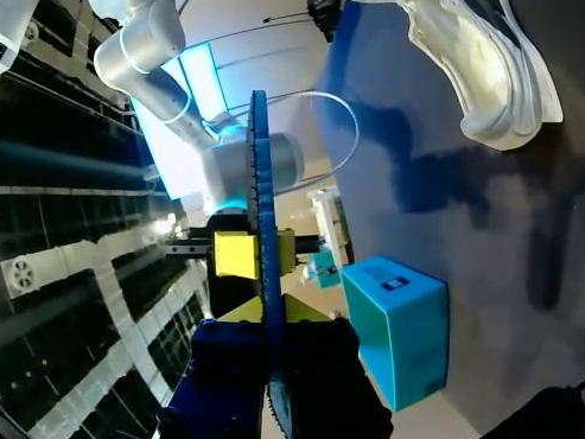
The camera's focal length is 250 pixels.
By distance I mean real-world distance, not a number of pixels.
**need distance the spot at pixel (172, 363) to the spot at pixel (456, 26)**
5.95 meters

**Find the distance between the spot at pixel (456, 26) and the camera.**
0.17 meters

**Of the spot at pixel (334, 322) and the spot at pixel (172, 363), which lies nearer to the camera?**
the spot at pixel (334, 322)

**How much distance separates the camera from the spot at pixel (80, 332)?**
2.37 meters

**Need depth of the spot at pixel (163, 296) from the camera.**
4.65 meters

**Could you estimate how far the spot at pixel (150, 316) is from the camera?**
4.09 meters

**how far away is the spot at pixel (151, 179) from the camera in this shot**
4.89 meters

